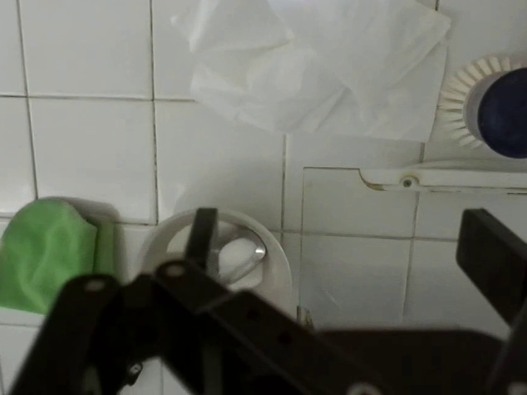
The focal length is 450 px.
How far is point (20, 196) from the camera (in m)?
0.413
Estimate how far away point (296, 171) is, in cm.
38.8
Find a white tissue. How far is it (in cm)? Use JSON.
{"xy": [318, 52], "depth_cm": 30.3}
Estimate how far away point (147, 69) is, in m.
0.376
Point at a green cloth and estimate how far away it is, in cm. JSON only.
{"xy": [55, 248], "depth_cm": 39.9}
